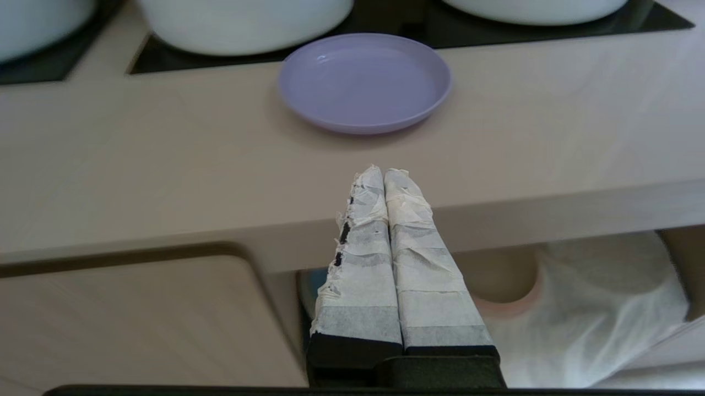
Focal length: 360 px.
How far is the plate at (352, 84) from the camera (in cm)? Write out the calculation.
True size: about 19.8 cm
Edge pixels: (277, 84), (452, 84)
Size in pixels = 452 - 277 = 175 px
Depth = focal length * true size / size in pixels = 360 * 19.8 / 175 = 40.7 cm
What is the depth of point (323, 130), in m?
0.39
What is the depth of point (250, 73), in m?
0.47
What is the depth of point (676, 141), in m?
0.36
